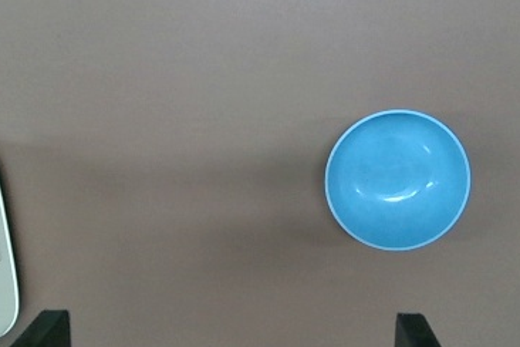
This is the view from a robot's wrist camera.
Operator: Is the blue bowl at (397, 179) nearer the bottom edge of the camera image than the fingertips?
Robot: no
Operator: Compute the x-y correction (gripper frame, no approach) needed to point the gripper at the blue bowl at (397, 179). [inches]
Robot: right 5.4; down 1.4
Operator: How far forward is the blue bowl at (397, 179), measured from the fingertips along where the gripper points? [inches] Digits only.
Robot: 15.3
